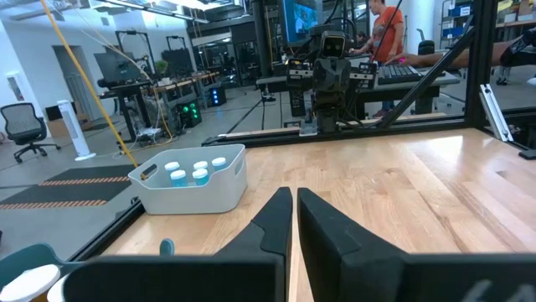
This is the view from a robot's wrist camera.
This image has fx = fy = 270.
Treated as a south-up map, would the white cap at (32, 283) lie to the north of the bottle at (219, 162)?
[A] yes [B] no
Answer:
A
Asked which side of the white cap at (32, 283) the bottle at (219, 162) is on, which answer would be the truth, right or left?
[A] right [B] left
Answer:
A
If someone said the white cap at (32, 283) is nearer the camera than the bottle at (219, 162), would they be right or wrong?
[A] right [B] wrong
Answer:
A
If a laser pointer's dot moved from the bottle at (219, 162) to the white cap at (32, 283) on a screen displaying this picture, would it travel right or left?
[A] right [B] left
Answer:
B
